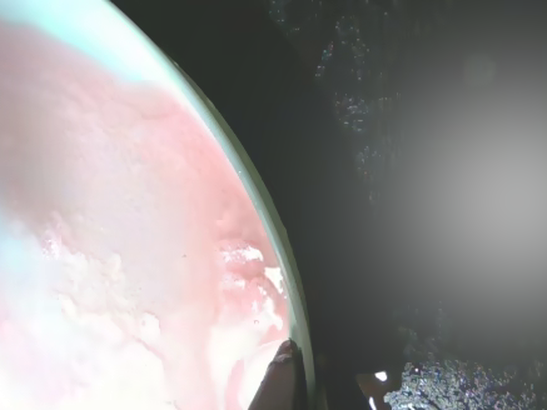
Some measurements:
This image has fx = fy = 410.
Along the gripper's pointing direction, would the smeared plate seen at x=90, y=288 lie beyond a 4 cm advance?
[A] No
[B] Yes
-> A
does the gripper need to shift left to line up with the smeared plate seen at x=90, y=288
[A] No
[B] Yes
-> B
